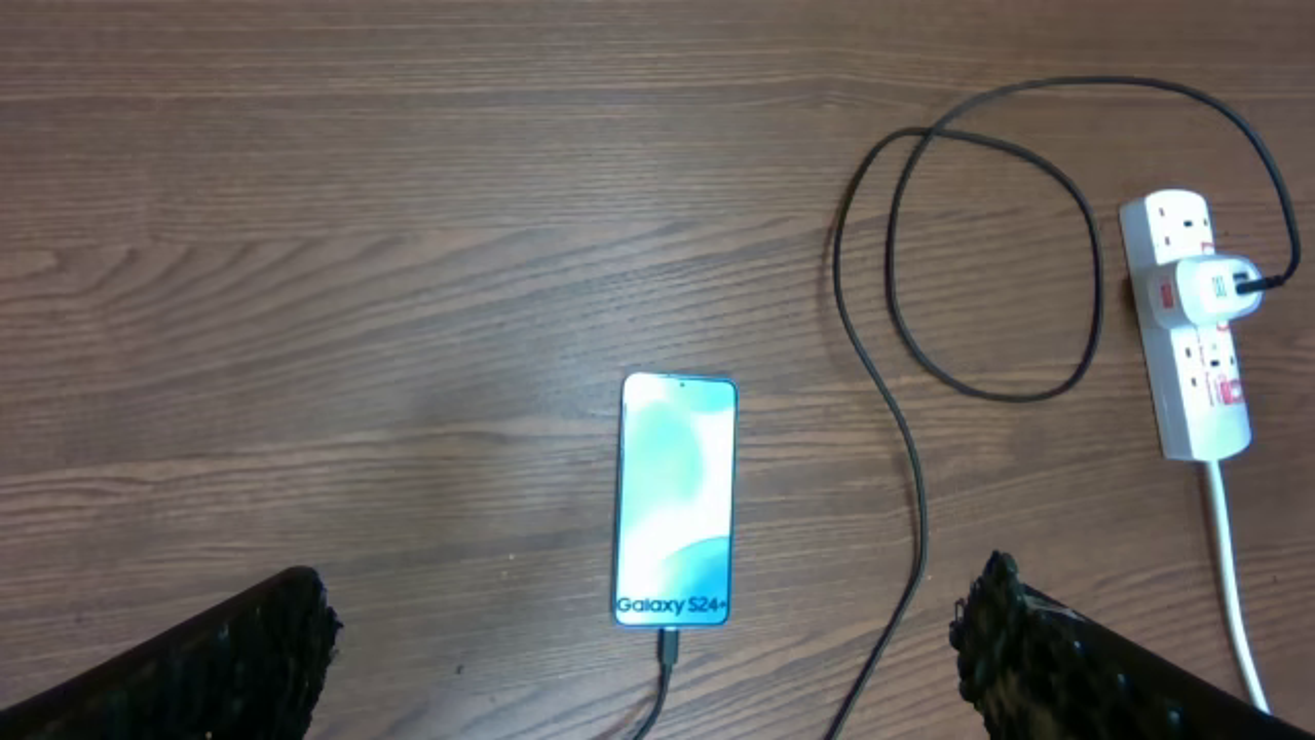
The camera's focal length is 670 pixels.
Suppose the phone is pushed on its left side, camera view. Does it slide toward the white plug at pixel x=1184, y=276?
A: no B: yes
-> B
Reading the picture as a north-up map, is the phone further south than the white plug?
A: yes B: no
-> A
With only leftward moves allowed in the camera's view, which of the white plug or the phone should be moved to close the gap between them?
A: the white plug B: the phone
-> A
